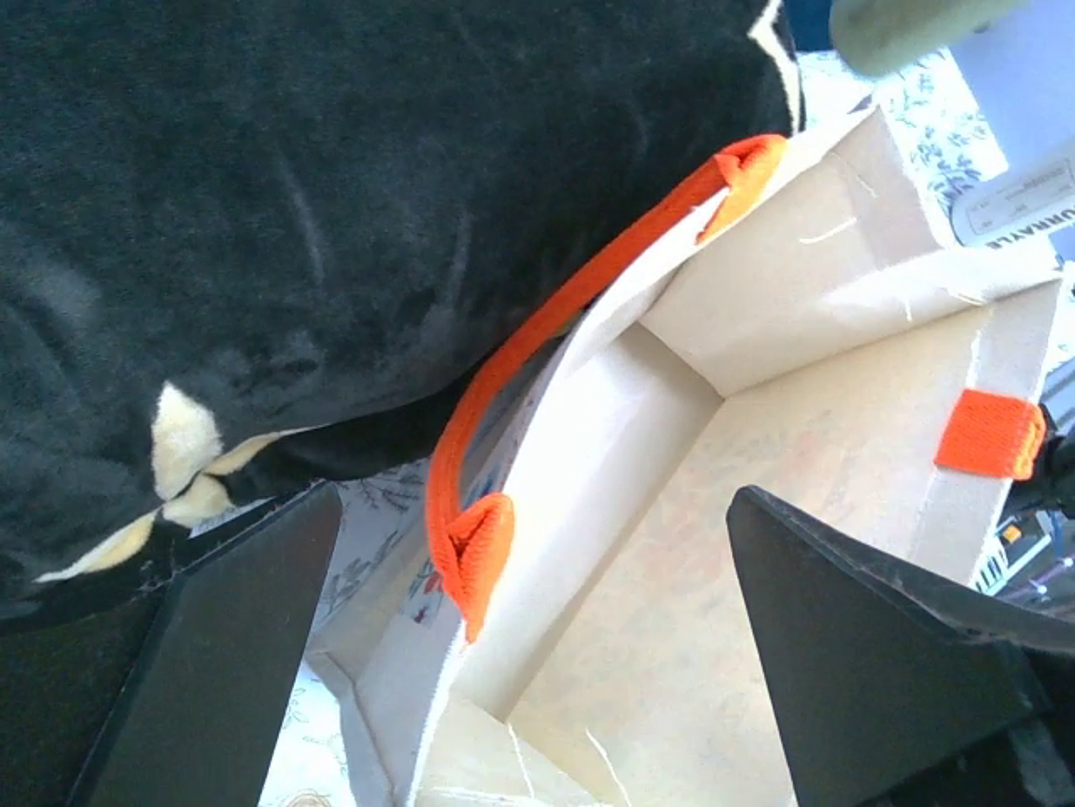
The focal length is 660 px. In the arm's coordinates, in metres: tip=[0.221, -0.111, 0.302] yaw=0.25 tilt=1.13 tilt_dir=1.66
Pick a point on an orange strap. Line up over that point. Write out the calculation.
Orange strap: at (995, 432)
Going straight down, the gripper lands at: (480, 509)
Error right in the picture ≈ 0.224 m
Error up in the picture ≈ 0.038 m
Picture right, in the arm's axes = (cos(yaw), sin(yaw)) = (cos(0.25), sin(0.25)) = (0.969, 0.247)
Picture up, in the arm's axes = (-sin(yaw), cos(yaw)) = (-0.247, 0.969)
Move = error right * picture right + error up * picture up = 0.224 * (0.969, 0.247) + 0.038 * (-0.247, 0.969) = (0.208, 0.092) m
Target = tip + move = (0.221, -0.111) + (0.208, 0.092) = (0.429, -0.019) m
Distance to move = sqrt(0.208^2 + 0.092^2) = 0.227 m
Lined up already (within 0.02 m)? 0.227 >= 0.02, so no
